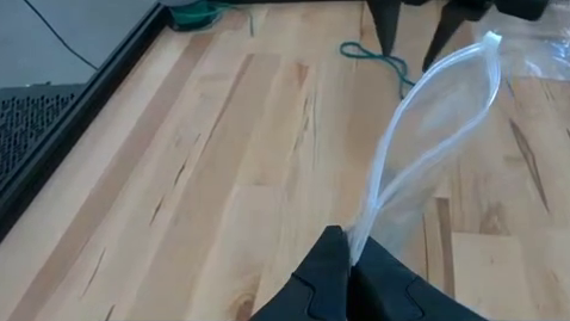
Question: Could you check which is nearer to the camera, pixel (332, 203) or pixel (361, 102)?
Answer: Pixel (332, 203).

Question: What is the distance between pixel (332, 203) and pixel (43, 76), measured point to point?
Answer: 87.0 inches.

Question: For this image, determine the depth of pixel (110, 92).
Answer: 18.1 inches.

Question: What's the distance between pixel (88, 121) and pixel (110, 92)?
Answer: 1.9 inches.

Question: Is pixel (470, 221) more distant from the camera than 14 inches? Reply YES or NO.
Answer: NO.

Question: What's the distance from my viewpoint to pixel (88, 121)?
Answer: 16.8 inches.

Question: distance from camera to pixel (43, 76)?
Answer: 81.2 inches.

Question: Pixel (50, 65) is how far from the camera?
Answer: 84.3 inches.

